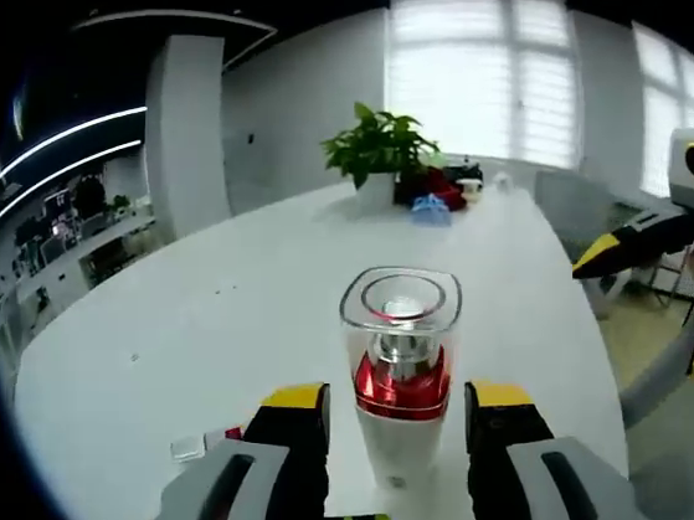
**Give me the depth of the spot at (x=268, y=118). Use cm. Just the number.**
256.9

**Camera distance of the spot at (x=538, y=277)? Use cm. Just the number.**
38.3

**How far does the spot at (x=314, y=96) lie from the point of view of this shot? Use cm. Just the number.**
226.7

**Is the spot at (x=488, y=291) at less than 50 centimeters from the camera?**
yes

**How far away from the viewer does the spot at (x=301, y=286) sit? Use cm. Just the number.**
44.3

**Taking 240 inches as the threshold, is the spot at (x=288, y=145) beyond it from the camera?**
no

